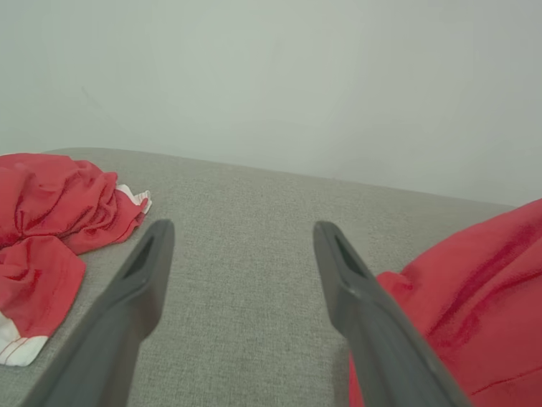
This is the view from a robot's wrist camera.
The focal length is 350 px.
The camera sees the surface at <502, 248> at a depth of 0.280 m.
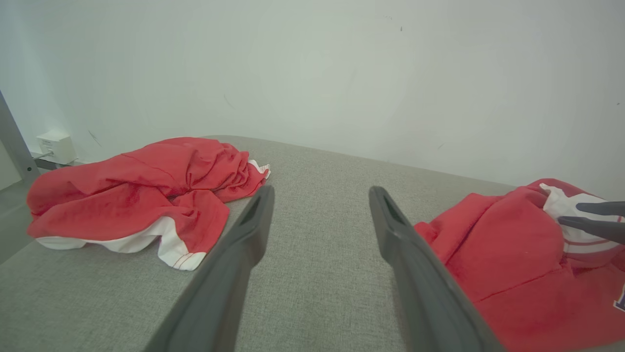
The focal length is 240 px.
The camera sees the surface at <175, 250> at a depth of 0.216 m.
